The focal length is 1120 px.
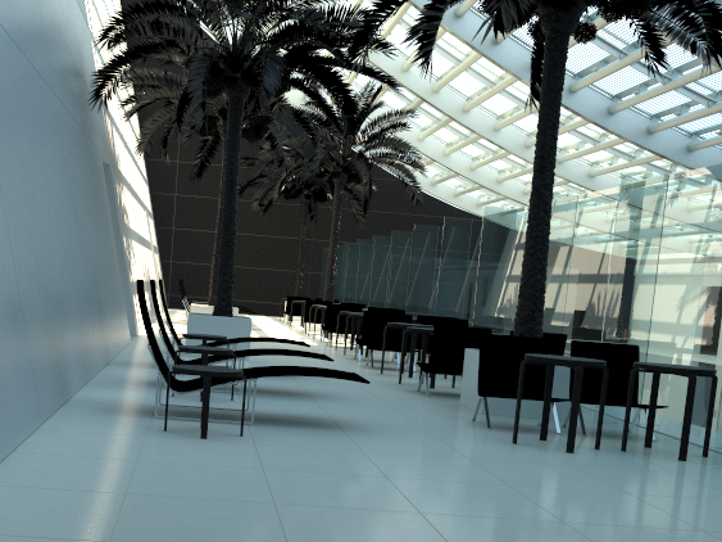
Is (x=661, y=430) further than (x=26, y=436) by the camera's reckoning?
Yes

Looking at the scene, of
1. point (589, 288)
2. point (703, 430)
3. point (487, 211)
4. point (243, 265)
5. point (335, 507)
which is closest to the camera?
point (335, 507)

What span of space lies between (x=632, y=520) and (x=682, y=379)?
5.02m

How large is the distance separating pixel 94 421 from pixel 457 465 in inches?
114

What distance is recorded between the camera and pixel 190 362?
12.4m

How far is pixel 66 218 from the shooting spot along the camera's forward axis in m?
12.3

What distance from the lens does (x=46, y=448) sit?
721cm

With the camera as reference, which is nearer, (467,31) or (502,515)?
(502,515)

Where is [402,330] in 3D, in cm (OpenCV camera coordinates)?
(67, 99, 1852)

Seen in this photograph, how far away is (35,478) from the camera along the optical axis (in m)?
6.15

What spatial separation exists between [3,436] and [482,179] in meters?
31.0

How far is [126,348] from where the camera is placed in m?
17.7

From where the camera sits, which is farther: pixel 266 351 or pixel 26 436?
pixel 266 351

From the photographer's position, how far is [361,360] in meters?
19.8

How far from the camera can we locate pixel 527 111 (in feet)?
91.0

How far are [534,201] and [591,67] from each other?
40.0 ft

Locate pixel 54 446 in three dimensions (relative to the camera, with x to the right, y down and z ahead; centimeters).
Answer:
(-207, 117, 734)

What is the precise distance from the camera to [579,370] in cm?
941

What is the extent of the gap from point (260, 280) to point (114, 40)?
25403mm

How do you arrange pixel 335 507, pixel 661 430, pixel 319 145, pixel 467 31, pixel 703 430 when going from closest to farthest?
pixel 335 507 → pixel 703 430 → pixel 661 430 → pixel 467 31 → pixel 319 145

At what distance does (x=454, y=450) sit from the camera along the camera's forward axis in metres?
8.95

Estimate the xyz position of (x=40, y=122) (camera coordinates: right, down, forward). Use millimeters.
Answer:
(-3243, -1490, 11399)

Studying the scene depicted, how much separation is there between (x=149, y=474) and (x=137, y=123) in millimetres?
35070
